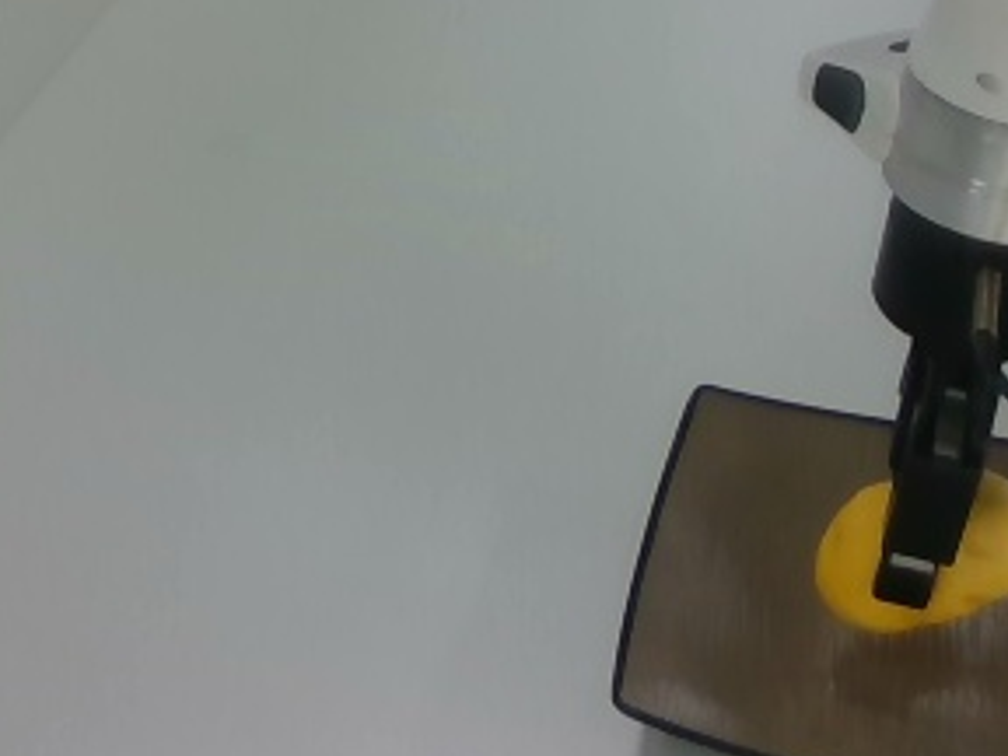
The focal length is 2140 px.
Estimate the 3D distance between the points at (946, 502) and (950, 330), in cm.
6.3
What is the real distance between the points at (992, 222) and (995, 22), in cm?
7.4
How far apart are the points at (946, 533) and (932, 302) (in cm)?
8.8
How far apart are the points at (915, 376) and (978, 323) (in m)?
0.050
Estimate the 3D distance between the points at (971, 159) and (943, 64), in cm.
3.4
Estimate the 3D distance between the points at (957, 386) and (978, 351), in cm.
1.7
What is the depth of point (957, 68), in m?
0.734
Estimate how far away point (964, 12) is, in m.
0.726
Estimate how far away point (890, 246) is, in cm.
79.8
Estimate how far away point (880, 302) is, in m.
0.809
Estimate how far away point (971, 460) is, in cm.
77.4
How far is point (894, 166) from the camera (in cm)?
77.7
